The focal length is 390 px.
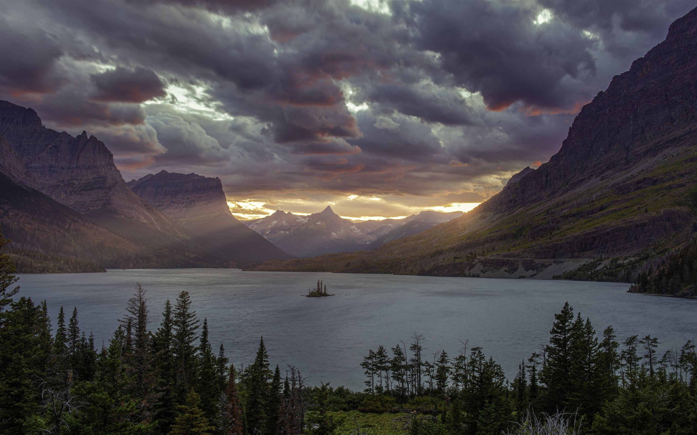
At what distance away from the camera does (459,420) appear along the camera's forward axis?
40.0 m

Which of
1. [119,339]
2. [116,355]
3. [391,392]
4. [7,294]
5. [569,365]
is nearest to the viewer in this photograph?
[116,355]

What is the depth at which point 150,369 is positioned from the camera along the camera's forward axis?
1745 inches

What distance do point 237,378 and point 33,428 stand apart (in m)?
55.8

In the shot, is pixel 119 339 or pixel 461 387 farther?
pixel 461 387

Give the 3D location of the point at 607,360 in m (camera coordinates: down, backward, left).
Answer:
(16.54, -44.72, -29.86)

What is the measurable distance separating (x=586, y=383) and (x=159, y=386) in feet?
154

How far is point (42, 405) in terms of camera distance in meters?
32.1

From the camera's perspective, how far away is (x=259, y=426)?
45.8 meters

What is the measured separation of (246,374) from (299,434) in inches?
1544

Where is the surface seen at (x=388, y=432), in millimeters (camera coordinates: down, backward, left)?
(25666, -46156, -4751)

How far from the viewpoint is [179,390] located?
46.2 m

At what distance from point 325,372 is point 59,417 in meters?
61.5

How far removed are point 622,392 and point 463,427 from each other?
1606cm

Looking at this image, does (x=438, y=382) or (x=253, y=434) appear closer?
(x=253, y=434)

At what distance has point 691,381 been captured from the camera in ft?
144

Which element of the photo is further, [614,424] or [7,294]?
[7,294]

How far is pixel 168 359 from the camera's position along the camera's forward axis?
51938mm

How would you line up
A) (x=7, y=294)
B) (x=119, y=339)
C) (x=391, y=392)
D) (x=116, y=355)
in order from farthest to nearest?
(x=391, y=392) → (x=119, y=339) → (x=7, y=294) → (x=116, y=355)

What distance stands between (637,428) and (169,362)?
1988 inches

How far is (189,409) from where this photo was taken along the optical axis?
107 feet

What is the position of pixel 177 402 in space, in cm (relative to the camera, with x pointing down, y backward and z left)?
(2110, -4412, 1945)

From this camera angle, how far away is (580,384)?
130 feet
